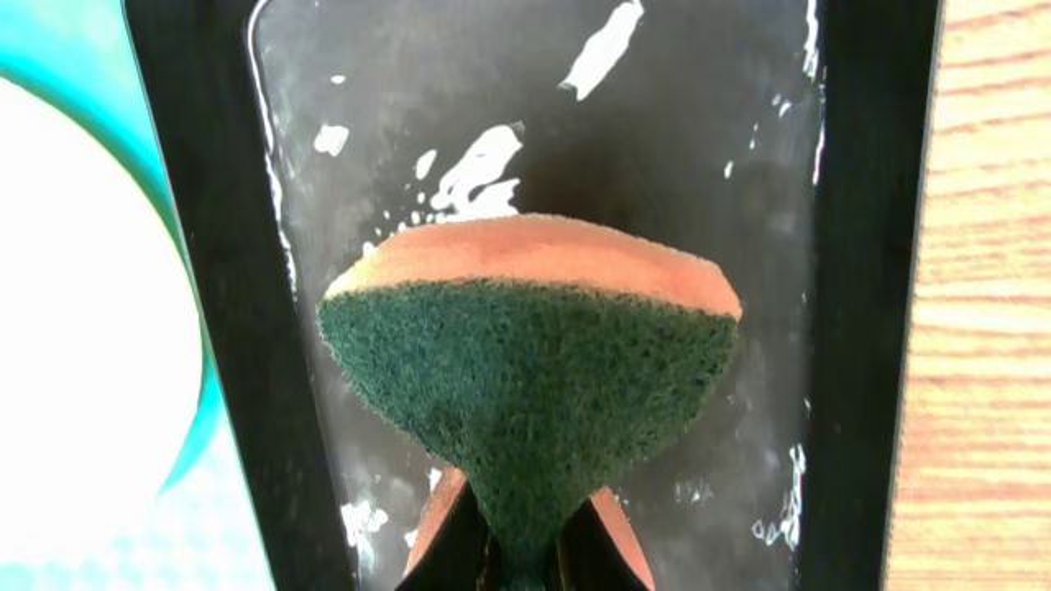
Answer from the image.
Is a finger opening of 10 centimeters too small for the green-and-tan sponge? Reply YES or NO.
NO
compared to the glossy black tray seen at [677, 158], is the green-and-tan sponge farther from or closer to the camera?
closer
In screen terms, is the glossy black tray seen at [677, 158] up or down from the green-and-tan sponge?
up
